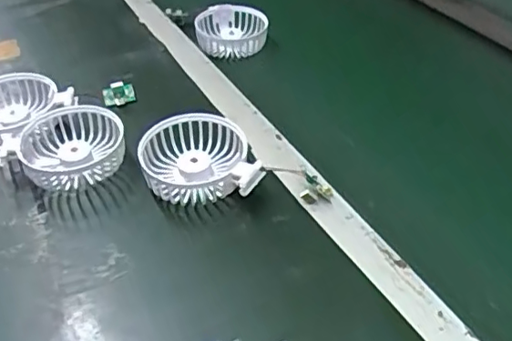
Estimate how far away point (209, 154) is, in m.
0.46
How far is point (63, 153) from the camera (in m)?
0.49
